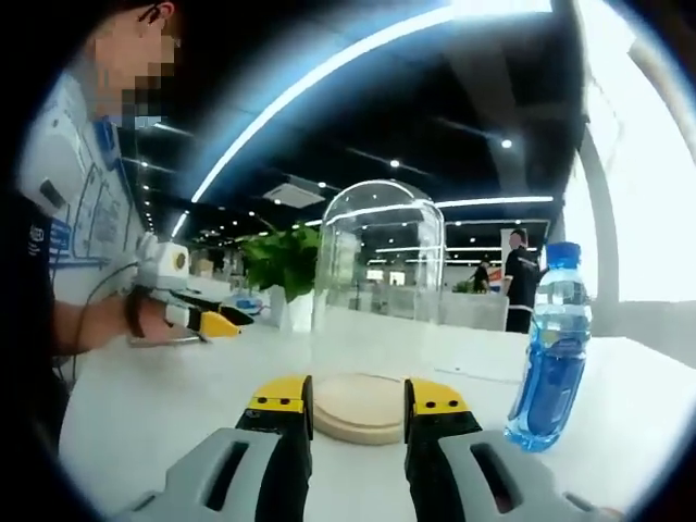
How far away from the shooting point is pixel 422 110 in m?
2.065

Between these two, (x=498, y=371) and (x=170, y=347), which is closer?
(x=170, y=347)

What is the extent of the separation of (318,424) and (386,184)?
0.261 m

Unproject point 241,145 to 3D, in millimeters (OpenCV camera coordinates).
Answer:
(-1504, -1609, 2422)

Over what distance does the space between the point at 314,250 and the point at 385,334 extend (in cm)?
40.1

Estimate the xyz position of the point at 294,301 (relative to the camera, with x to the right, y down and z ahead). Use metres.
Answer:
(-0.181, 0.096, 0.640)

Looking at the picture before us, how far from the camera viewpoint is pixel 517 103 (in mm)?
1540

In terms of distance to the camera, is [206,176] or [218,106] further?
[206,176]

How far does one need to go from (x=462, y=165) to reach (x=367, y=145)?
4.666 feet

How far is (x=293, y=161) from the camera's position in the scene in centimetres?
323.0

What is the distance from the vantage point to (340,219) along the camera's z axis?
234mm

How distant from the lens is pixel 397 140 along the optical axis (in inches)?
104.46

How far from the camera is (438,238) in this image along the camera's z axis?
231 mm

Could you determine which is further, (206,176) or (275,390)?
(206,176)

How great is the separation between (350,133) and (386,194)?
113.55 inches

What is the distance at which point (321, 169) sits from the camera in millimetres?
3418

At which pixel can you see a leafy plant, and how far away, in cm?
(281,259), 57.3 cm

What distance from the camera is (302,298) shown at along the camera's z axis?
662 millimetres
